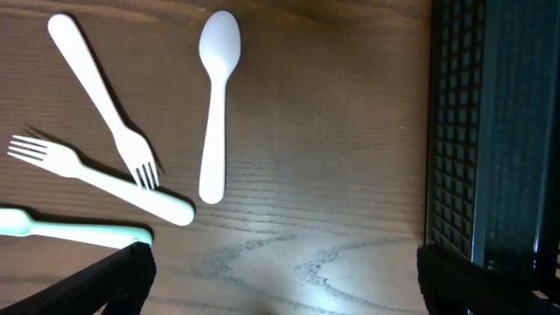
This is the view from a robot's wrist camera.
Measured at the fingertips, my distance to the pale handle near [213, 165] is 165 millimetres.
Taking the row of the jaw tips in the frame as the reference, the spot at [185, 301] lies below it.
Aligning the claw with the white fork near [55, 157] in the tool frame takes 196 millimetres to the left and 35 millimetres down.
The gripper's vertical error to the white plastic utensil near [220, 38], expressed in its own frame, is 59 millimetres up.
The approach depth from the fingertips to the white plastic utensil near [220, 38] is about 176 millimetres.
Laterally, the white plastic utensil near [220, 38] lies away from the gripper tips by 49 millimetres to the left.
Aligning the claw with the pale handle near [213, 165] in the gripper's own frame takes 59 millimetres to the left and 42 millimetres down.
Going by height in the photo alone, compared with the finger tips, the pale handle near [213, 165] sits higher.
